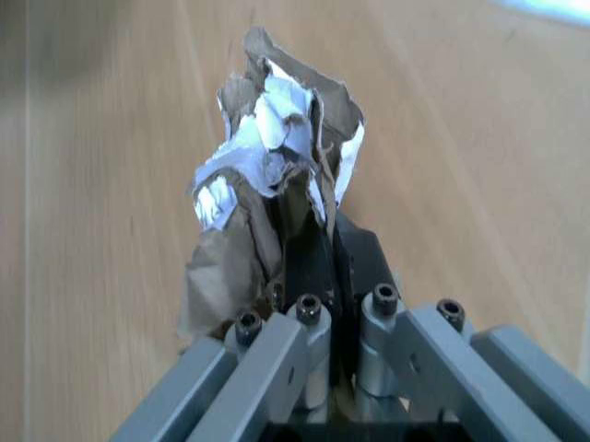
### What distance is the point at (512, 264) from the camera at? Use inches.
Depth: 7.3 in.

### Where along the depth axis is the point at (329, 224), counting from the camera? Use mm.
It's about 119 mm away.

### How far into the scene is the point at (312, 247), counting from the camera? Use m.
About 0.113 m.

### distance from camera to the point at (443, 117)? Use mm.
Approximately 218 mm.

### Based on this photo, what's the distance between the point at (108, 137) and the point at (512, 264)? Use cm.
Estimated: 31.8 cm.

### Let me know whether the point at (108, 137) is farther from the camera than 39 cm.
No

